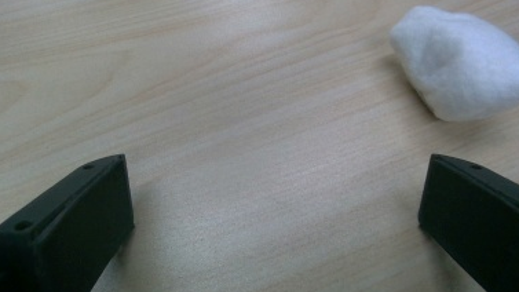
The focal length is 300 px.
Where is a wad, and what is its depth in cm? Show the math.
Pixel: (460, 62)
Opposite edges: (408, 11), (506, 108)
Apparent span = √((506 - 408)² + (108 - 11)²) = 138 px
Physical span ≈ 4.7 cm
Distance from the camera = focal length × physical span / apparent span = 300 × 4.7 / 138 = 10.2 cm
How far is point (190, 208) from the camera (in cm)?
9.8
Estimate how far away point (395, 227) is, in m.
0.095
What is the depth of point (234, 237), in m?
0.094
